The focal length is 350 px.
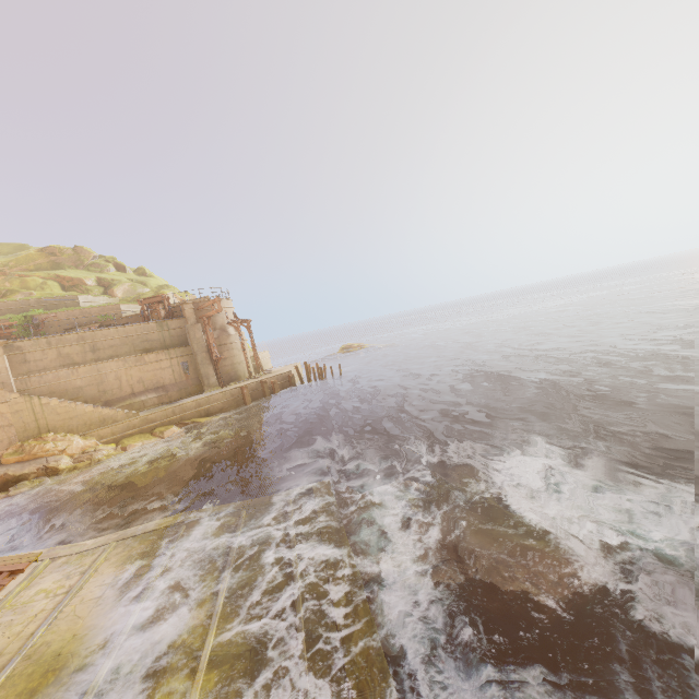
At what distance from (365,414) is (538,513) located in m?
12.9

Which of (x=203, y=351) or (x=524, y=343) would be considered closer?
(x=203, y=351)

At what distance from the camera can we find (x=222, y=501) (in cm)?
1271

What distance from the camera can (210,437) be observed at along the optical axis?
803 inches

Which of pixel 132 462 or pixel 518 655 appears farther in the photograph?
pixel 132 462

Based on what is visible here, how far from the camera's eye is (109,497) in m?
14.5

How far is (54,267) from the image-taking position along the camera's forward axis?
121ft

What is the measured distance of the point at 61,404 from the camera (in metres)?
19.0

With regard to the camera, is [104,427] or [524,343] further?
[524,343]

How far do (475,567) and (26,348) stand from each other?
2556cm

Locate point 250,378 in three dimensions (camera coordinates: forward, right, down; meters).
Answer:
(29.06, -8.22, 2.41)

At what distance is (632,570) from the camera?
18.9ft

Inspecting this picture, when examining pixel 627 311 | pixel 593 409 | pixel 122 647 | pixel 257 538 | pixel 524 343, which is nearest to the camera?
pixel 122 647

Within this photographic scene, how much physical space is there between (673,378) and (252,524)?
18.2 metres

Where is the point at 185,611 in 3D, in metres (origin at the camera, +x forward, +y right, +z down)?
(6.42, -3.02, 4.80)

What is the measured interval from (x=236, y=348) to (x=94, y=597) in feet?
74.8

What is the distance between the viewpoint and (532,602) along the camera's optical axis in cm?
536

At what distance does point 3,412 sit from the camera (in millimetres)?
17344

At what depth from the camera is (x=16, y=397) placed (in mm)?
17766

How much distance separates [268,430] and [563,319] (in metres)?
40.3

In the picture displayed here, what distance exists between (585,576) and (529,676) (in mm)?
1861

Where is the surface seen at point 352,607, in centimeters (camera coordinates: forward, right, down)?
(583, 5, 431)

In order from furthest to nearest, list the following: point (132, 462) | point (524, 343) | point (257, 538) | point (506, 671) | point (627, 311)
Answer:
point (627, 311)
point (524, 343)
point (132, 462)
point (257, 538)
point (506, 671)
